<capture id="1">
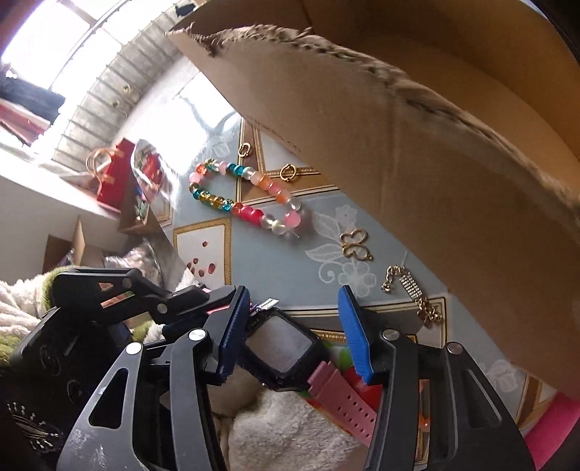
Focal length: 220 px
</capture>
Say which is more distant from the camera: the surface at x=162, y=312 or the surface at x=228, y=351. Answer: The surface at x=162, y=312
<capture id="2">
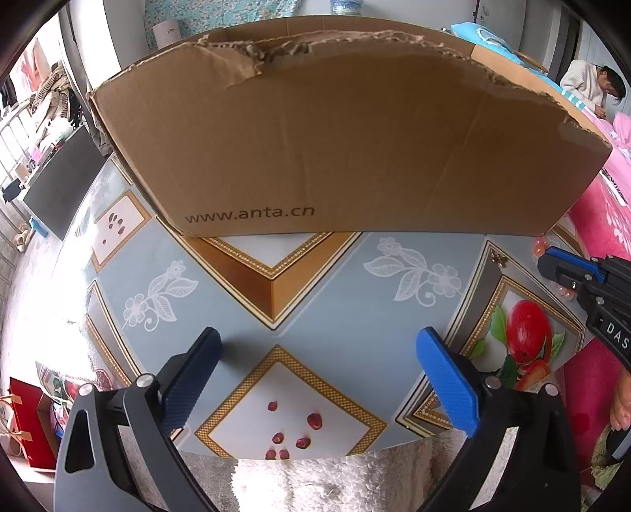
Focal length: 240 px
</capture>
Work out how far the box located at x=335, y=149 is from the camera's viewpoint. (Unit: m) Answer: 0.092 m
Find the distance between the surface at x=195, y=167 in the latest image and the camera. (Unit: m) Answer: 0.096 m
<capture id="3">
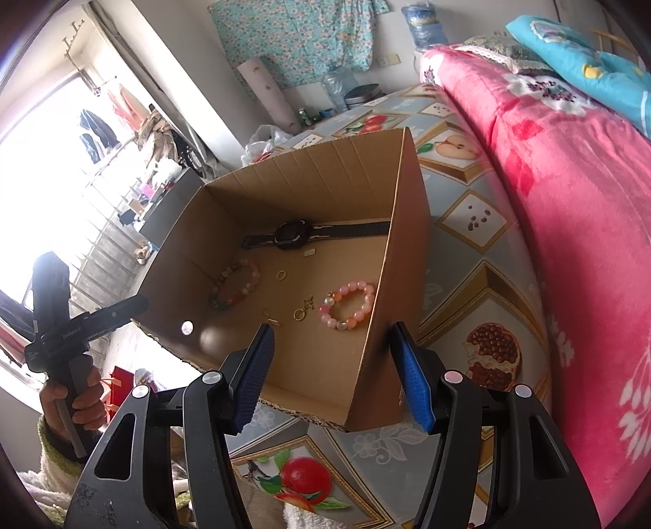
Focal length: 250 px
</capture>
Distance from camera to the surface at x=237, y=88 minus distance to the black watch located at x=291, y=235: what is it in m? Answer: 1.273 m
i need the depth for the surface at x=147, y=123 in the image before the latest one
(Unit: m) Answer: 0.069 m
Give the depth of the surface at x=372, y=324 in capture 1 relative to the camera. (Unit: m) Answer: 0.084 m
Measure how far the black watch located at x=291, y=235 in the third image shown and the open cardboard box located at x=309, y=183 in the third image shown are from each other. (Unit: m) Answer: 0.076 m
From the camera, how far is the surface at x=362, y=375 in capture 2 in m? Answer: 0.107 m
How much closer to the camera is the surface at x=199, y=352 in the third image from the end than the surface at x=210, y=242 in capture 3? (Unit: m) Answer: 0.280 m
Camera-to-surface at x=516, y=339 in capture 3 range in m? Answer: 0.160 m
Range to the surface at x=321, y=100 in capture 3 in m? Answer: 1.821 m
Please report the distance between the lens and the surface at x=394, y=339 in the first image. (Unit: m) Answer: 0.073 m
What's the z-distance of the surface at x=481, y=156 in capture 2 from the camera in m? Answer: 0.086 m
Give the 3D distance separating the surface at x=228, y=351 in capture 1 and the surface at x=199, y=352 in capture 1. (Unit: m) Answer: 0.012 m
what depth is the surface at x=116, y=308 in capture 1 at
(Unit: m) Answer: 0.132 m
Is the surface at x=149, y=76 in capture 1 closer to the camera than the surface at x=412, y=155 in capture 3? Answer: No
